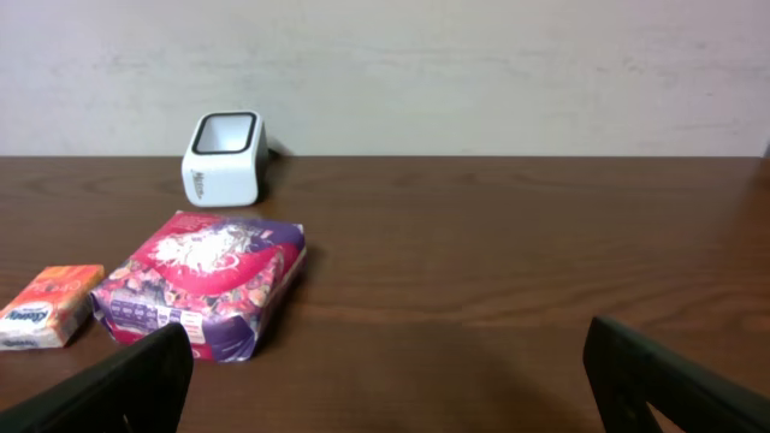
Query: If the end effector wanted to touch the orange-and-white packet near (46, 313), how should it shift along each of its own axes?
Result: left: 0.256 meters / down: 0.119 meters / forward: 0.162 meters
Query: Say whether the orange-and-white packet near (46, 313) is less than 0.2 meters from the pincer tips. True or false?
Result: false
